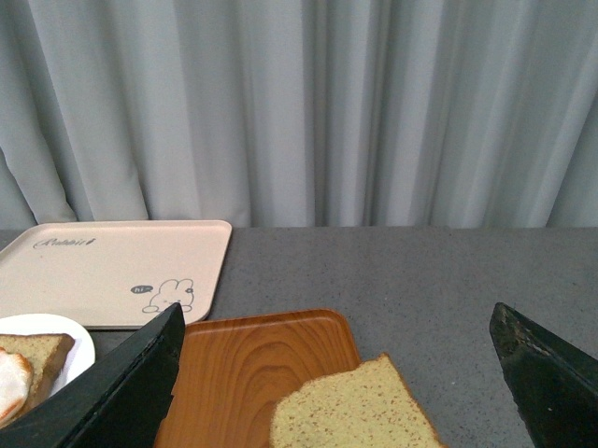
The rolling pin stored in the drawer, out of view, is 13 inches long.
how far till the fingertips are even with the wood-grain tray at (252, 364)
(in centimetres) A rough figure will do. Looks like 22 centimetres.
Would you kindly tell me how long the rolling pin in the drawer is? 13 inches
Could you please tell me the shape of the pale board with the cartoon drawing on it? It is roughly rectangular with rounded corners.
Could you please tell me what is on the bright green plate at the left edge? The plate at the left edge is actually white rather than green, and it holds what looks like a slice of bread with something white and orange on top.
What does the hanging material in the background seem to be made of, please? It seems to be made of fabric, like a curtain.
lateral delta fingertips to the wood-grain tray at (252, 364)
(in centimetres) A rough figure will do. Approximately 6 centimetres left.
Would the jaws have to travel up or down in the wrist-cam image to be aimed directly at the wood-grain tray at (252, 364)? I'd say down.
